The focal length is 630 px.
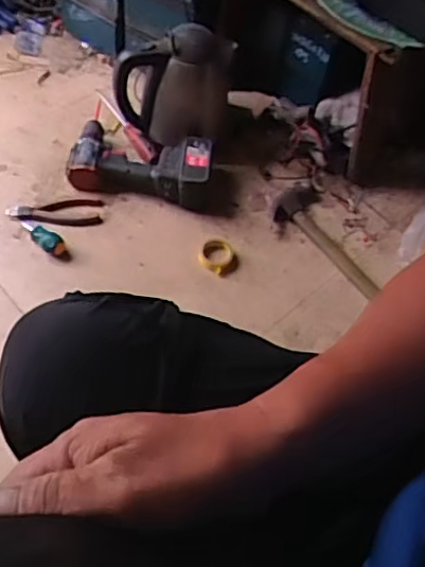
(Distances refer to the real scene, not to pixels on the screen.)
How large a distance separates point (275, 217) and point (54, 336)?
0.767 meters

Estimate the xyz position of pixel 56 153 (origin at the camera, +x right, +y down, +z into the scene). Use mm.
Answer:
(-286, -240, 1159)

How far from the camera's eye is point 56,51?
1336 mm

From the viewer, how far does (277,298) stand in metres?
1.038

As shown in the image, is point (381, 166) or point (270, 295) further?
point (381, 166)

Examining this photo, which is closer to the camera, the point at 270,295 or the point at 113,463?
the point at 113,463

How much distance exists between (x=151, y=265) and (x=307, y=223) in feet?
0.985

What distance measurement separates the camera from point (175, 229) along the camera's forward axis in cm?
108.3

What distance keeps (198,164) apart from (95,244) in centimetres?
22.1

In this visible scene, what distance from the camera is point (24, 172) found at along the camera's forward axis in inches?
44.30

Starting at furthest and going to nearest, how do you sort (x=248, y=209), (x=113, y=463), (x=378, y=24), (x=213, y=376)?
(x=248, y=209)
(x=378, y=24)
(x=213, y=376)
(x=113, y=463)

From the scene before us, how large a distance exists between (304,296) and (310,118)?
409 mm

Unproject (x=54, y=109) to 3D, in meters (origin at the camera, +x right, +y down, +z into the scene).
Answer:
(-0.311, -0.343, 1.236)

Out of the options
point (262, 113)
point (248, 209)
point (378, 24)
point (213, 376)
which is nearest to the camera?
point (213, 376)

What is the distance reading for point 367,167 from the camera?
1207mm

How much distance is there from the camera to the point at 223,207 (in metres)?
1.129

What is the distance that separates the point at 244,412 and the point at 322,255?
2.670ft

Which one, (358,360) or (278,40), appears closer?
(358,360)

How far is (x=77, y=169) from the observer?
108.0 cm

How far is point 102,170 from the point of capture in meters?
1.087

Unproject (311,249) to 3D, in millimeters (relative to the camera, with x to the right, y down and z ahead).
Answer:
(175, -61, 1117)

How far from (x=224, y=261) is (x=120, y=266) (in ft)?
0.563

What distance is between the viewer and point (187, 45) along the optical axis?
3.488 ft
